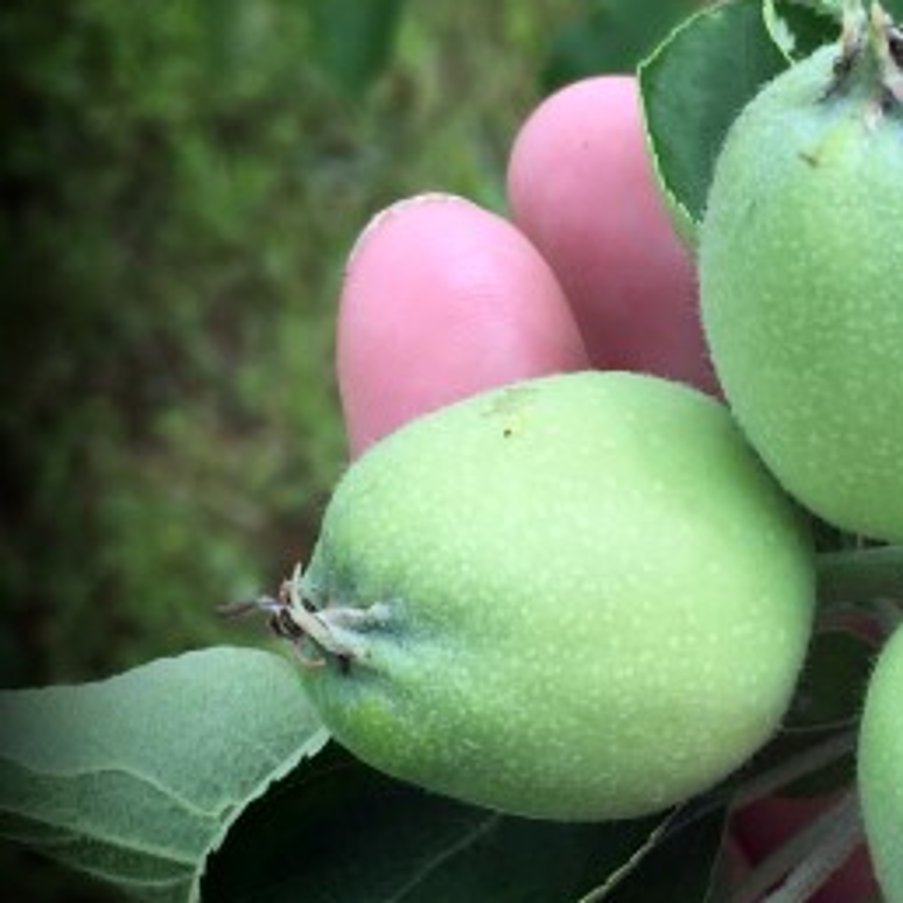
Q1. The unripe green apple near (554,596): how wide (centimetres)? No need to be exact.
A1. 3

